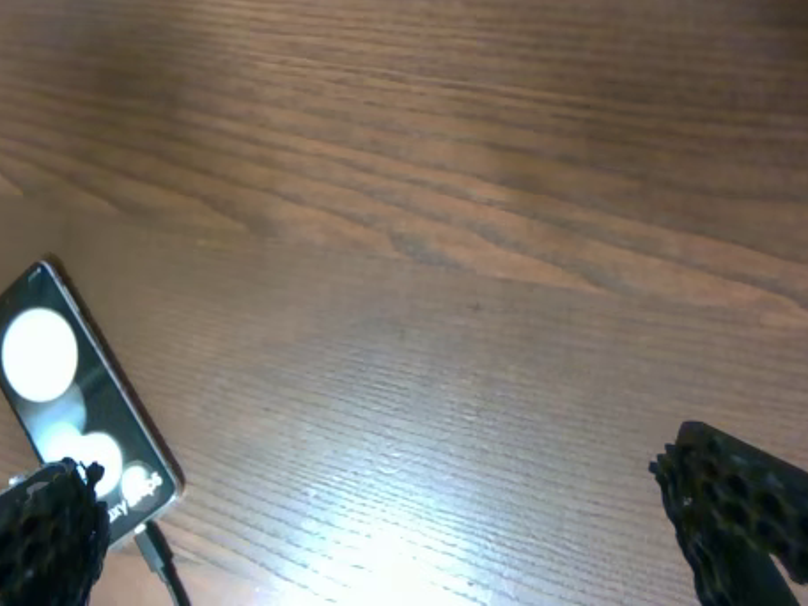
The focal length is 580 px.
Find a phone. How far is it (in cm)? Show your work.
Pixel: (69, 394)
Edge pixels: (7, 290), (144, 522)
Size in the image = √((144 − 7)² + (522 − 290)²) = 269 px
Physical size ≈ 16.2 cm
Depth = focal length × physical size ÷ size in the image = 580 × 16.2 ÷ 269 = 34.9 cm
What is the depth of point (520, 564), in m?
0.264
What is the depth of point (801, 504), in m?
0.067
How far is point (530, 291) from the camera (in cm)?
27.0
